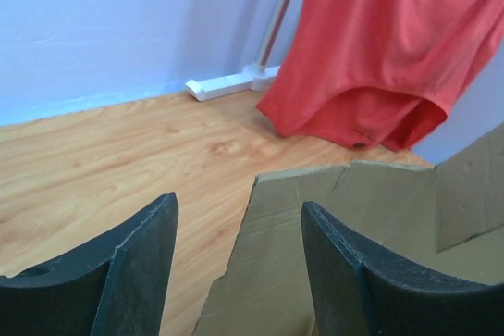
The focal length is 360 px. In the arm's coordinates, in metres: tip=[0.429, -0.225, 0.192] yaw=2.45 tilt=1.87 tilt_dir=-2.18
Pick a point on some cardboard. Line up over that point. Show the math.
Cardboard: at (257, 309)
Where the gripper would land: below the image
Error right in the image ≈ 0.041 m
Error up in the image ≈ 0.029 m
Image right, in the arm's axes = (cos(yaw), sin(yaw)) = (cos(2.45), sin(2.45)) = (-0.770, 0.638)
Image up, in the arm's axes = (-sin(yaw), cos(yaw)) = (-0.638, -0.770)
Move = error right × image right + error up × image up = 0.041 × (-0.770, 0.638) + 0.029 × (-0.638, -0.770) = (-0.050, 0.004) m
Target = tip + move = (0.429, -0.225) + (-0.050, 0.004) = (0.379, -0.221) m
Distance to move = √((-0.050)² + 0.004²) = 0.050 m
Lined up before the move (within 0.02 m)? 0.050 ≥ 0.02, so no
